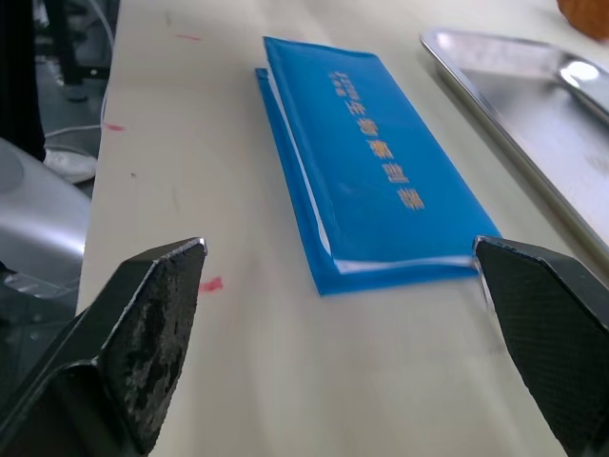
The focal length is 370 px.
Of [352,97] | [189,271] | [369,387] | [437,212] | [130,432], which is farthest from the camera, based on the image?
[352,97]

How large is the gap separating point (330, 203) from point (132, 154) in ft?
0.324

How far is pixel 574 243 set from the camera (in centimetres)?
20.0

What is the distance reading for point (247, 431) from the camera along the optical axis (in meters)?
0.112

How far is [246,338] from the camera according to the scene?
0.131m

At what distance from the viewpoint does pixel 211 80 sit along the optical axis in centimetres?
23.4

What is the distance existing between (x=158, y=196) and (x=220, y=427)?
0.099 m

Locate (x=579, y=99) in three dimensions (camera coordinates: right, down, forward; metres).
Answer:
(0.253, -0.116, 0.341)

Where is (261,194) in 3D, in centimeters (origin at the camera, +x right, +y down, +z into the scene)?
(-2.1, -1.5, 17.9)

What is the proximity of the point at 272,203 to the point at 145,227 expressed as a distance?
0.186 ft

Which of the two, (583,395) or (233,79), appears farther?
(233,79)

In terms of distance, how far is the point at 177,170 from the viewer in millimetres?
177

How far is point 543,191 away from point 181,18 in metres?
0.274

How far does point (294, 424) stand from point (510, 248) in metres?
0.083

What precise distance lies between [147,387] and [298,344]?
7.5cm

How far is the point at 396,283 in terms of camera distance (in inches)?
6.00

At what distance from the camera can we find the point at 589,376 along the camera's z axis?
61 millimetres

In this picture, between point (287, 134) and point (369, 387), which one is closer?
point (369, 387)

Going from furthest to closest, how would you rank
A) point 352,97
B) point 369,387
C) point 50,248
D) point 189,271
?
point 50,248 > point 352,97 > point 369,387 > point 189,271

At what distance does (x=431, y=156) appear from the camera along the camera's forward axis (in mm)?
189

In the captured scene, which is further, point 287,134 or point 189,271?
point 287,134

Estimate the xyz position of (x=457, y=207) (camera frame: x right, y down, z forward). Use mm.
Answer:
(68, -8, 168)

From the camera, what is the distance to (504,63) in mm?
338
